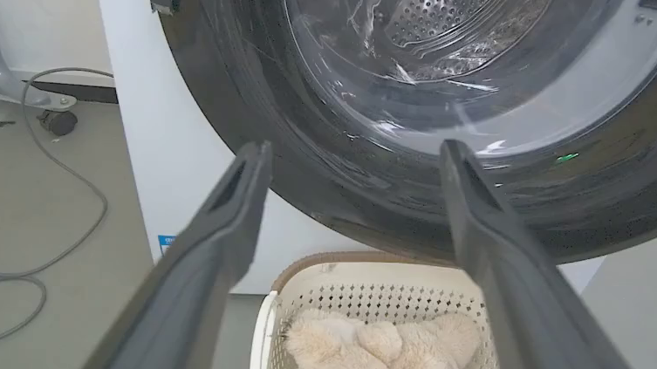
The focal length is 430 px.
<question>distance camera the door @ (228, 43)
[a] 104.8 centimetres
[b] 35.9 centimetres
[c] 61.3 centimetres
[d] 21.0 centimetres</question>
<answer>[b]</answer>
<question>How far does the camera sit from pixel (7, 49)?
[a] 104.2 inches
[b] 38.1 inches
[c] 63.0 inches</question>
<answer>[b]</answer>
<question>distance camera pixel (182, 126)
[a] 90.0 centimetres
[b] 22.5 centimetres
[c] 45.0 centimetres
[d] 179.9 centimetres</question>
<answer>[c]</answer>
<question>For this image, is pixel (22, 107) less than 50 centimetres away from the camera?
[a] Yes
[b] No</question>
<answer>[b]</answer>
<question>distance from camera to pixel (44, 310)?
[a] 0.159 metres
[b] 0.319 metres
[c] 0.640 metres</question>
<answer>[c]</answer>
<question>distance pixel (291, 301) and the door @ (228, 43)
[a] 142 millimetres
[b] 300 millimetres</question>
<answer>[b]</answer>
